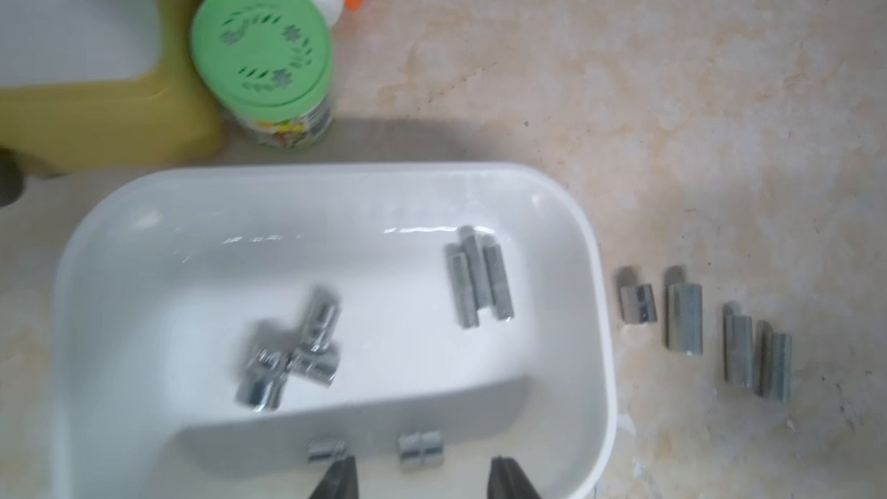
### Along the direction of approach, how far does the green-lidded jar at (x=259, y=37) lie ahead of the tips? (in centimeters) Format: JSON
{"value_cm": 15.0}

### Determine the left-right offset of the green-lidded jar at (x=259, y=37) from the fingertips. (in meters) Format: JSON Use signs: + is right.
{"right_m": -0.088}

